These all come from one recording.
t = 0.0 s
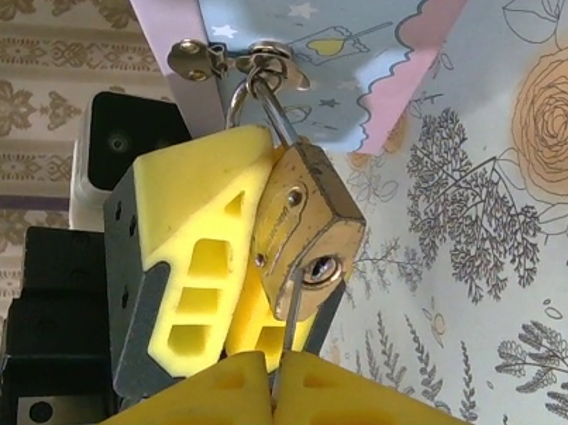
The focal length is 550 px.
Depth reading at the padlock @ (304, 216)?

0.112 metres

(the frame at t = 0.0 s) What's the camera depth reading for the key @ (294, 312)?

0.119 metres

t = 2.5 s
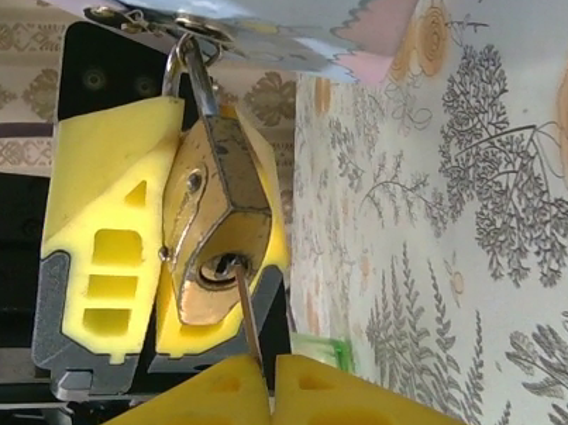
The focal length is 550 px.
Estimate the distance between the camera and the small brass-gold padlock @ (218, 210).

0.092 metres

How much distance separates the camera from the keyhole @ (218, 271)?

0.100 metres

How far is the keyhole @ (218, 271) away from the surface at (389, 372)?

0.194 metres

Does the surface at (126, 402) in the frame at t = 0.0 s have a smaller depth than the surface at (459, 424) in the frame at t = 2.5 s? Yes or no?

no

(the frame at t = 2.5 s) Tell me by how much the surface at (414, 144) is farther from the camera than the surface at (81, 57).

0.042 metres

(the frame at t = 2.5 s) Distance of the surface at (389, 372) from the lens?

0.272 metres

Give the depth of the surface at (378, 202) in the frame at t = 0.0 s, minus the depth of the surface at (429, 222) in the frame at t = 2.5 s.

0.046 metres

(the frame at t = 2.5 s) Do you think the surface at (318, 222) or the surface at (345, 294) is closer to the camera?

the surface at (345, 294)

